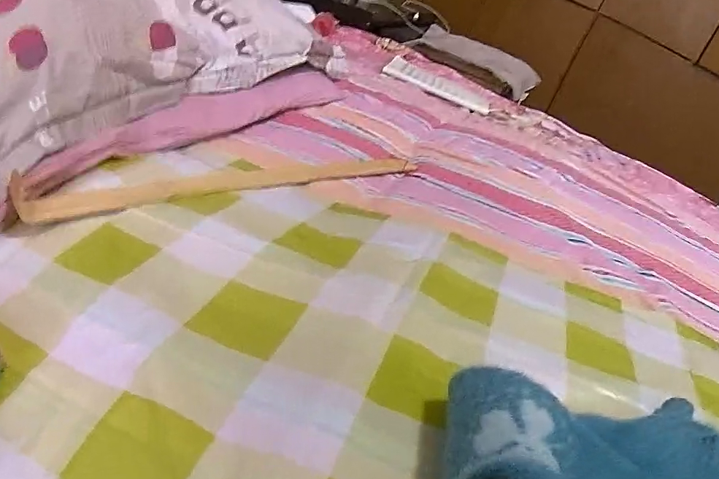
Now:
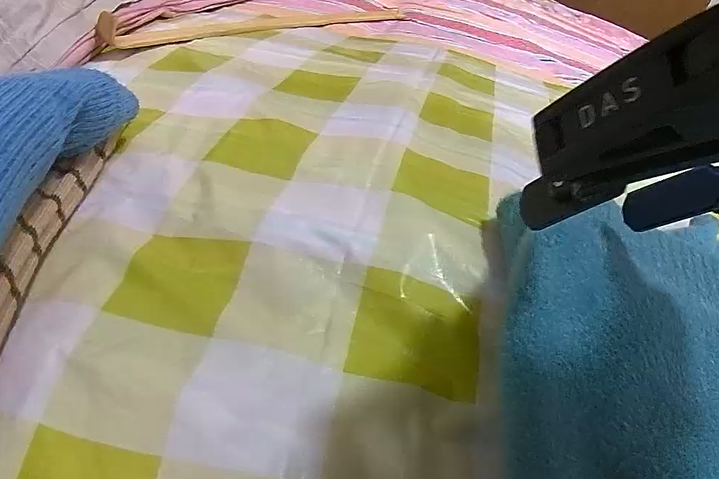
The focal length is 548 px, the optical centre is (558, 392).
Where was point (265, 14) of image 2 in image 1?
[240, 161]
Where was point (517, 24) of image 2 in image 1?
[548, 183]
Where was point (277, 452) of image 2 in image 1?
out of view
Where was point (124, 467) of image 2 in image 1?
out of view
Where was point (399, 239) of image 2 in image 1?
out of view
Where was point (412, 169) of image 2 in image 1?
out of view
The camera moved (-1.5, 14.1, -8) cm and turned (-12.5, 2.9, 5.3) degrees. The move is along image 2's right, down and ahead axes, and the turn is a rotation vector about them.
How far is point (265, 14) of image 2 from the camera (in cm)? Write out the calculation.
Same point in image 1: (240, 161)
Lens distortion: too large to triangulate
Estimated depth ≈ 41.8 cm
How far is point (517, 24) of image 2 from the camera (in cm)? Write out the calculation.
Same point in image 1: (548, 183)
Lens distortion: too large to triangulate
Estimated depth ≈ 68.4 cm
